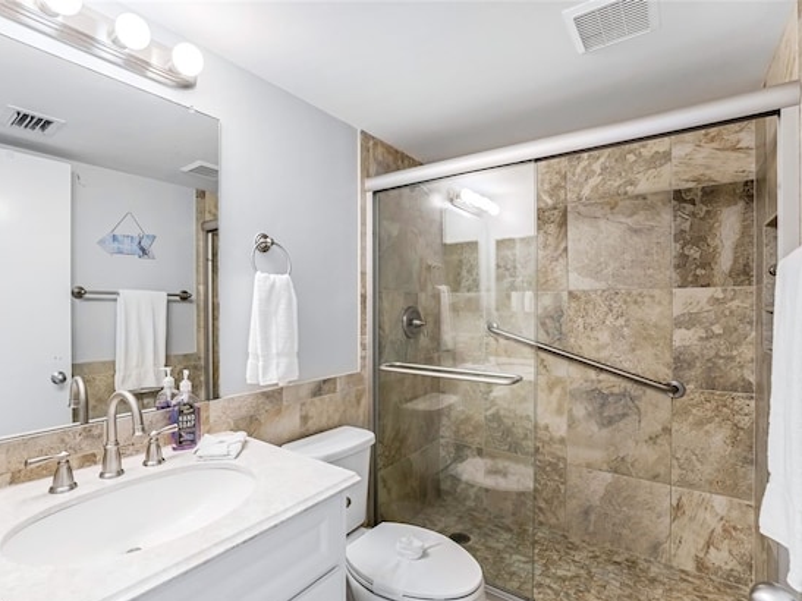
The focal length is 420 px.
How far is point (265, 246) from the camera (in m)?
1.589
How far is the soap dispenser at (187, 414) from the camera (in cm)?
129.7
